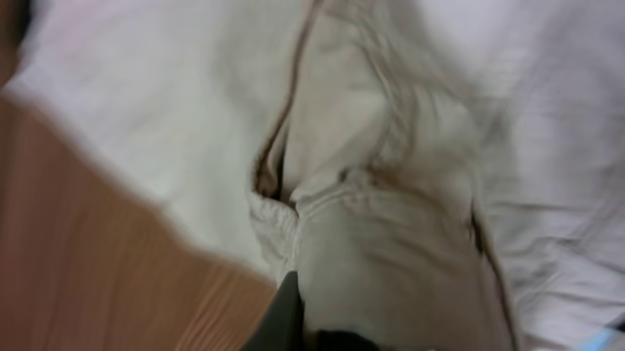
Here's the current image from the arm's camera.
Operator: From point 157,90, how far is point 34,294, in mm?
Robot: 420 millimeters
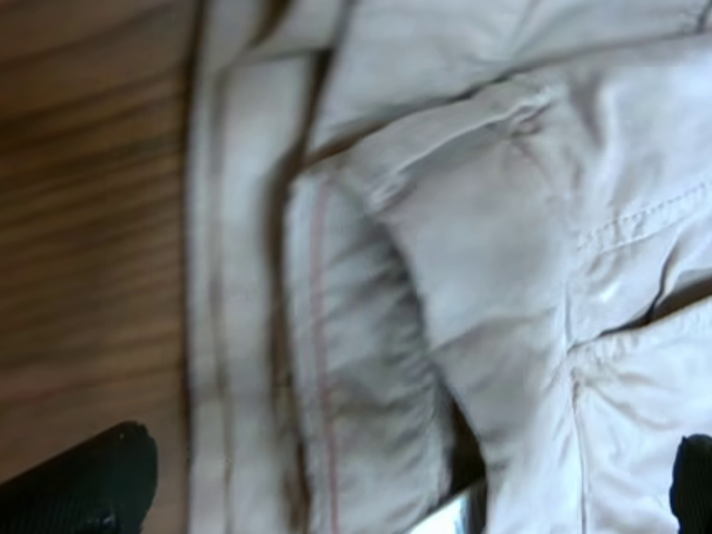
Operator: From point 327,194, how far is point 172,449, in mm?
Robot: 93 millimeters
